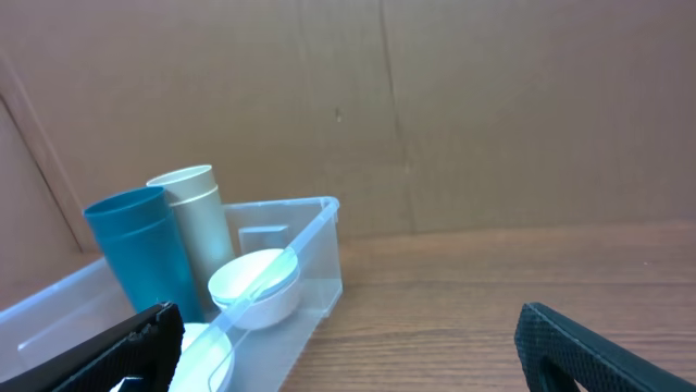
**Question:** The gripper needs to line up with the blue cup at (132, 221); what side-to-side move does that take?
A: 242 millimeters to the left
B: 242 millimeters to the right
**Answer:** A

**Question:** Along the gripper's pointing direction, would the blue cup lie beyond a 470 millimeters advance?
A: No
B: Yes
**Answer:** A

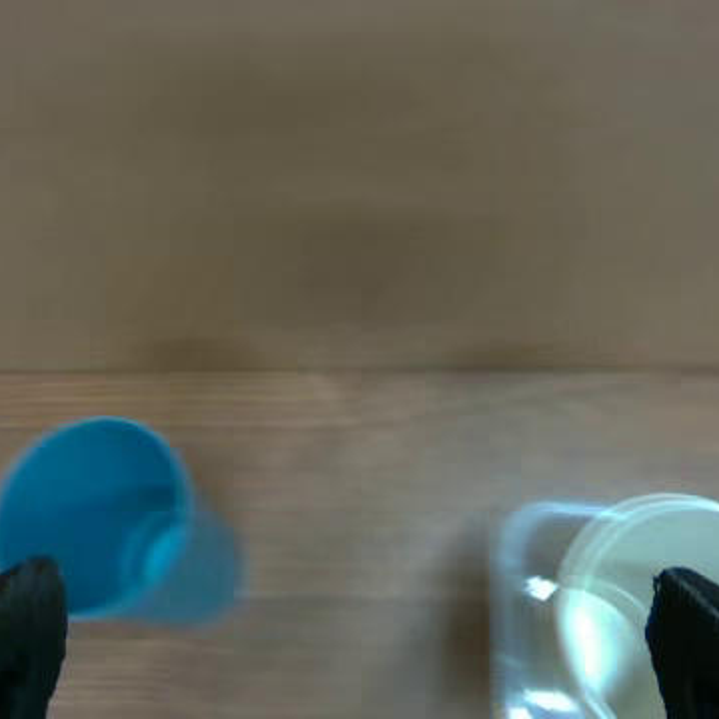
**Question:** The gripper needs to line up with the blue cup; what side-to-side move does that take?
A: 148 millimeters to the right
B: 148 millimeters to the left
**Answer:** B

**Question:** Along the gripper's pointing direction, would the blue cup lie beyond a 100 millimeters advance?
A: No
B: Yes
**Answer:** B

